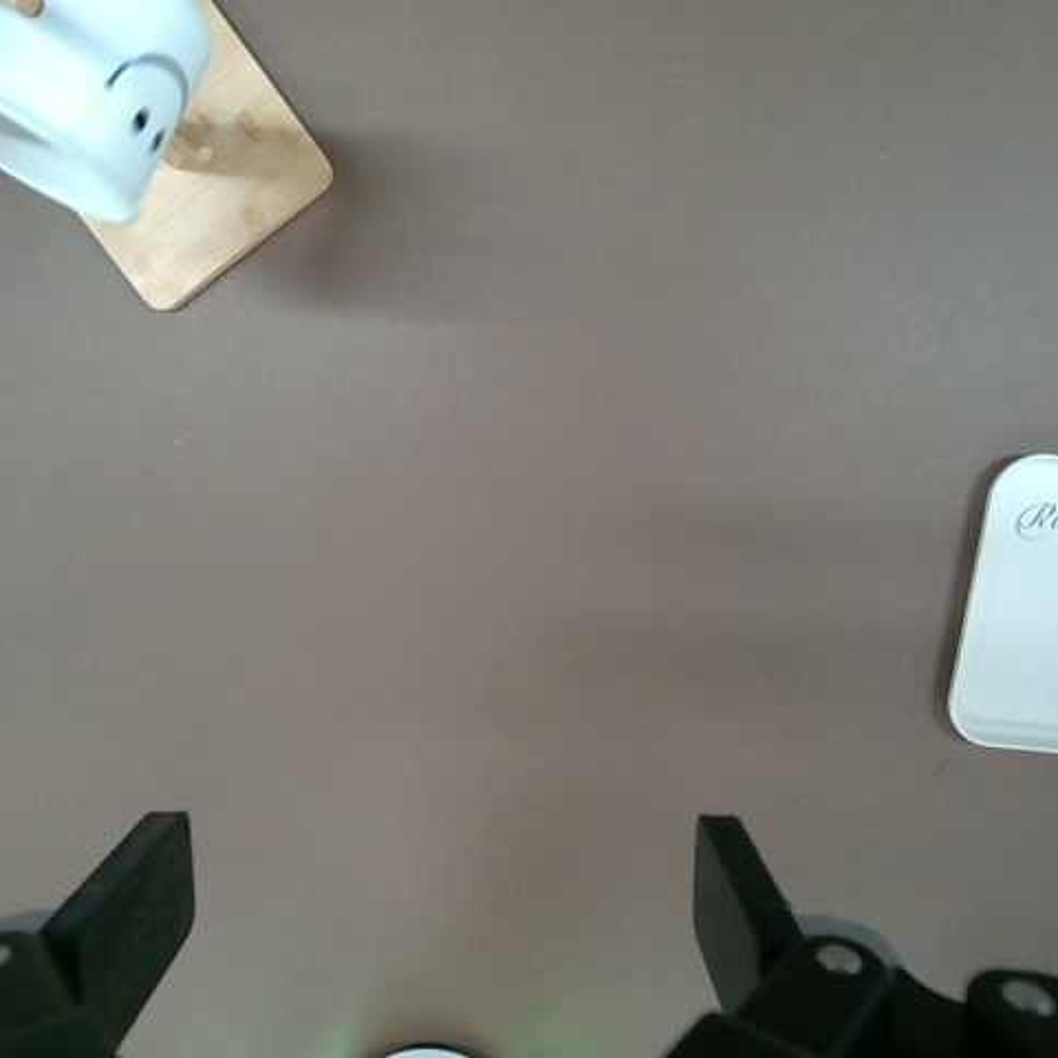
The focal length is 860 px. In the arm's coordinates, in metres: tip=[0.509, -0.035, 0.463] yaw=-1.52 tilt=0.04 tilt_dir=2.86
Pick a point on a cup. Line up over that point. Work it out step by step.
Cup: pixel (67, 93)
Where the gripper would land: (494, 541)
Offset right in the image ≈ -0.146 m
Offset up in the image ≈ 0.206 m
Image right, in the arm's axes = (cos(yaw), sin(yaw)) = (cos(-1.52), sin(-1.52)) = (0.051, -0.999)
Image up, in the arm's axes = (-sin(yaw), cos(yaw)) = (0.999, 0.051)
Move = offset right × image right + offset up × image up = -0.146 × (0.051, -0.999) + 0.206 × (0.999, 0.051) = (0.198, 0.156) m
New position = tip + move = (0.509, -0.035) + (0.198, 0.156) = (0.707, 0.121) m
Distance to move = √(0.198² + 0.156²) = 0.252 m
Lined up already (within 0.02 m)? 0.252 ≥ 0.02, so no
